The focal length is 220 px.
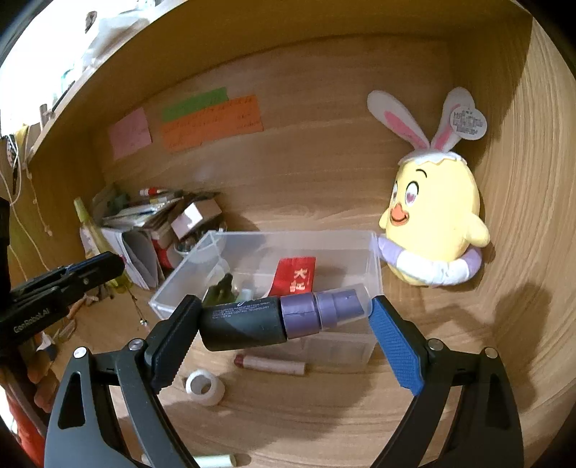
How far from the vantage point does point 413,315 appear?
9.35 inches

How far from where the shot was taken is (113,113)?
325 mm

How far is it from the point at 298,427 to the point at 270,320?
0.15 meters

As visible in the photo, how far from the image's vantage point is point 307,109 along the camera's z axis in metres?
0.30

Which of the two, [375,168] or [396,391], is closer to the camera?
[396,391]

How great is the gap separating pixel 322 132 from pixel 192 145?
0.775ft

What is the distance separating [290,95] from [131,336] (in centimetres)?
46.3

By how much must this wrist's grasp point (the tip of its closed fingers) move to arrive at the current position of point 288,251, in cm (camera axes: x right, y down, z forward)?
(0.6, -1.8, 20.3)

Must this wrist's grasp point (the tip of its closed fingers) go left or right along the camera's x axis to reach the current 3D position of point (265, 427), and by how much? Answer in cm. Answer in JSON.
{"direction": "left", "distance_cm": 1.9}

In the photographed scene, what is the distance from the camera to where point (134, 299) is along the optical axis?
0.35 metres

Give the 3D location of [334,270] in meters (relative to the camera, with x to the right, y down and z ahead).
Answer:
(0.078, 0.047, 0.331)

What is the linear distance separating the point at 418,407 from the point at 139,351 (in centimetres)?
9.5

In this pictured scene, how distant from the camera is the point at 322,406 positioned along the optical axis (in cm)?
17.2

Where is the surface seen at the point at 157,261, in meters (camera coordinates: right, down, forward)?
(-0.245, 0.044, 0.384)

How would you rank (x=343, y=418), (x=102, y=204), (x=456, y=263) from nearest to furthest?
(x=343, y=418), (x=456, y=263), (x=102, y=204)

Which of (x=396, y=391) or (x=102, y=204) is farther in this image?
(x=102, y=204)

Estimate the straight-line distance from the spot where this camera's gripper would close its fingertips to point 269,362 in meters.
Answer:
0.13

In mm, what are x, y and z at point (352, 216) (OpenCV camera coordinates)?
(123, -41, 381)

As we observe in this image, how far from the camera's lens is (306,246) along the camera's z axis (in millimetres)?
320

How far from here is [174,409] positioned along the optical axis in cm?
17.8

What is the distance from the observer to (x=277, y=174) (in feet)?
1.21

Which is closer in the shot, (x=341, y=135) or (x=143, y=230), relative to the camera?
(x=341, y=135)

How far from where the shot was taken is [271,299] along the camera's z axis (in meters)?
0.11

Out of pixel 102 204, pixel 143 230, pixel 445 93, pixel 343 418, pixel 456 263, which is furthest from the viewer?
pixel 102 204

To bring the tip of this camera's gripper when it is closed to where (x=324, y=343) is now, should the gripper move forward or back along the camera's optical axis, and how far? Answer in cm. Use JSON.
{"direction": "forward", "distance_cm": 4.8}

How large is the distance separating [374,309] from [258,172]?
324 millimetres

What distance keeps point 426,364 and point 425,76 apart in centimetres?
36.7
